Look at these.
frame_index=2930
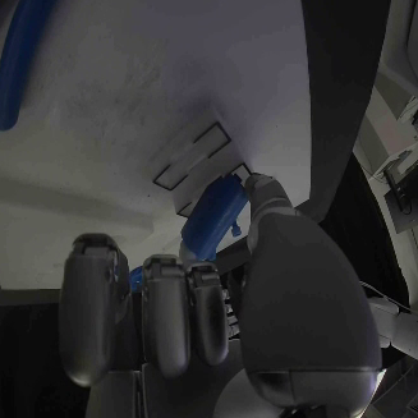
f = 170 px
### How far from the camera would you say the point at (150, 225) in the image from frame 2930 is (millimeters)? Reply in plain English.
The camera's distance to the point at (150, 225) in the image from frame 2930 comes out to 171 mm.

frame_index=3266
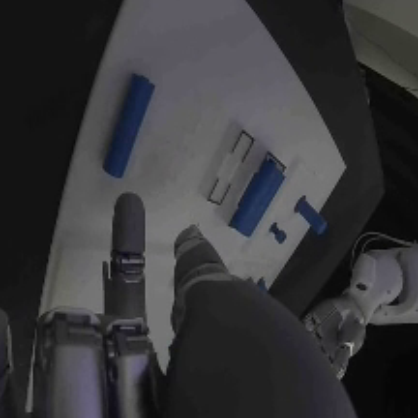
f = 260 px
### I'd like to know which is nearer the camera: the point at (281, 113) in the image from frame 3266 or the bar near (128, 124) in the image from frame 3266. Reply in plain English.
Of the two, the point at (281, 113) in the image from frame 3266 and the bar near (128, 124) in the image from frame 3266, the one nearest the camera is the bar near (128, 124) in the image from frame 3266.

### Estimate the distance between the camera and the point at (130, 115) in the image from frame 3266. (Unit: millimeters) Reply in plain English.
Looking through the camera, the point at (130, 115) in the image from frame 3266 is about 143 mm away.

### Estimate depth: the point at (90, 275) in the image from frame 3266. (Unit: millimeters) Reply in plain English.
The camera's distance to the point at (90, 275) in the image from frame 3266 comes out to 176 mm.

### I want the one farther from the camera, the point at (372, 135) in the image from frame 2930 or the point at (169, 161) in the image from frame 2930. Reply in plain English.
Ranking the point at (372, 135) in the image from frame 2930 and the point at (169, 161) in the image from frame 2930 by depth, the farther comes out as the point at (372, 135) in the image from frame 2930.

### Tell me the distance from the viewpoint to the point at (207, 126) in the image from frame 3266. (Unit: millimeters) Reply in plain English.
The point at (207, 126) in the image from frame 3266 has a depth from the camera of 203 mm.

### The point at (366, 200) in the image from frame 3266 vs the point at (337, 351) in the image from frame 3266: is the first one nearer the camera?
nope

